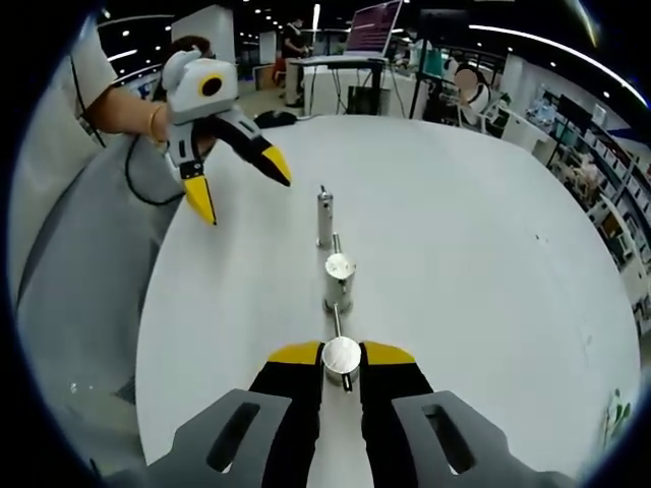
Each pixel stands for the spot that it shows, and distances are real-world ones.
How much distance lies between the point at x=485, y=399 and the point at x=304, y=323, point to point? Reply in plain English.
About 7.3 in, straight-line.
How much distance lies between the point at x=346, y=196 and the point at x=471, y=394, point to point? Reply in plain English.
About 10.6 in, straight-line.
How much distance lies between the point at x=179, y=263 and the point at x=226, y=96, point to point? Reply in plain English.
About 7.7 in, straight-line.
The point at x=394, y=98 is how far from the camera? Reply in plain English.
Approximately 62.4 in.
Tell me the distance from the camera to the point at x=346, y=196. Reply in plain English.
I'd say 11.0 in.
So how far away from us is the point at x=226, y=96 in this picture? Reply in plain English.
The camera is 6.5 in from the point at x=226, y=96.
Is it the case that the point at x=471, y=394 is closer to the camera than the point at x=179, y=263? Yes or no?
Yes
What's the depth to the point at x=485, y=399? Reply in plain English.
The depth is 4.9 in.
